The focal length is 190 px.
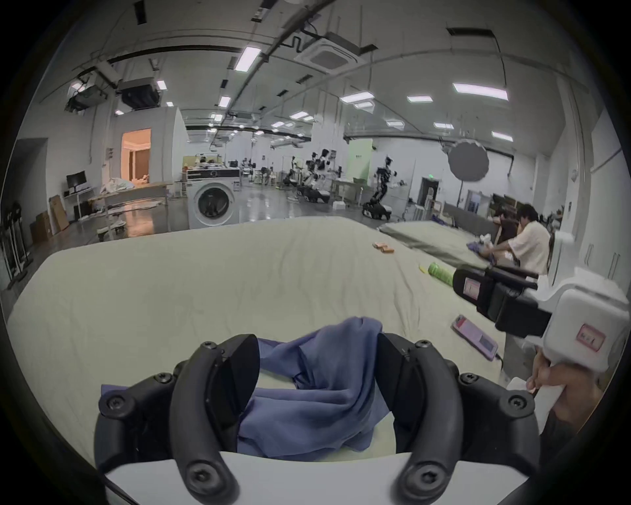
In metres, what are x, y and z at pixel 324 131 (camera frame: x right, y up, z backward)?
(0.326, 4.642, -6.159)

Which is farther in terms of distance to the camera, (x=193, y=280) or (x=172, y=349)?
(x=193, y=280)

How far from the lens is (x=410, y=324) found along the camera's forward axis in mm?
387

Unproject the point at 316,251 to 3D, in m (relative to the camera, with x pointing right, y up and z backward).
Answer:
(0.002, 0.007, -0.689)

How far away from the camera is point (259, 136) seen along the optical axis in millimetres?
7119

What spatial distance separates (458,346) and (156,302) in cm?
71.0

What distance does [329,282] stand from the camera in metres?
0.51

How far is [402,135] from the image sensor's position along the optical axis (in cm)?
761.8

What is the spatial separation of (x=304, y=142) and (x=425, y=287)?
894.0 centimetres

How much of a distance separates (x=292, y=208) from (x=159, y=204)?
3.52 meters

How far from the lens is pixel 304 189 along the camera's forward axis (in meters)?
5.41

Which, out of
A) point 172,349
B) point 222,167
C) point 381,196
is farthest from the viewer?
point 381,196

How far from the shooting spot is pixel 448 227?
250.9 cm

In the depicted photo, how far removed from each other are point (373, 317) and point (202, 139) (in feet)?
31.74

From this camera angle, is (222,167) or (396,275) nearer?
(396,275)

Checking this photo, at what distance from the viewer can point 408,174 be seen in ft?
13.97

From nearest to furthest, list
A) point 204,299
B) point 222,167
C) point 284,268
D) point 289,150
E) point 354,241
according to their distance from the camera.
point 204,299, point 284,268, point 354,241, point 222,167, point 289,150

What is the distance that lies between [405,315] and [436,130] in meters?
10.10

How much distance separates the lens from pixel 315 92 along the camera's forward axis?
5809 mm

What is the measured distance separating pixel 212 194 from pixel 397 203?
4531 millimetres

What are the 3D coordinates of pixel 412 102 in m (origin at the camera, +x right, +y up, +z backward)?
(4.091, 6.402, -5.486)

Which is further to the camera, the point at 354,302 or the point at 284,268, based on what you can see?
the point at 284,268

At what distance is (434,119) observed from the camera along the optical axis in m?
5.76
